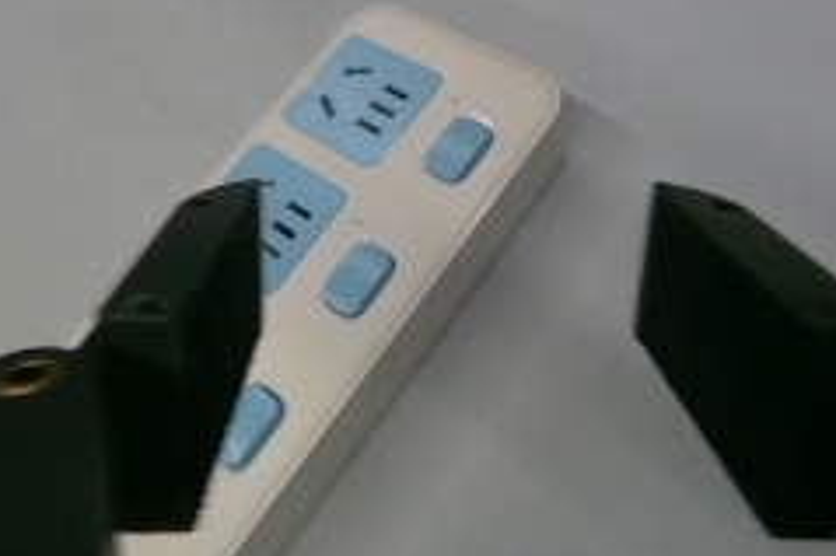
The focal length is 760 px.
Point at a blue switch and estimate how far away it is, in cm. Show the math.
Position in the image: (365, 271)
Endpoints: (334, 310), (380, 249)
Apparent size = sqrt((380 - 334)**2 + (310 - 249)**2) = 76 px
True size ~ 1.9 cm
Depth = focal length * true size / apparent size = 760 * 1.9 / 76 = 19.0 cm
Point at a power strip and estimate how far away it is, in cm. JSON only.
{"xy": [400, 152], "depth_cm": 19.8}
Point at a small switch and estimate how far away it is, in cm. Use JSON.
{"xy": [463, 145], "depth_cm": 19.5}
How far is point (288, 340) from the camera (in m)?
0.18
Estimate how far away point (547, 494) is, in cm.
17.7
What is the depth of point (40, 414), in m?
0.06
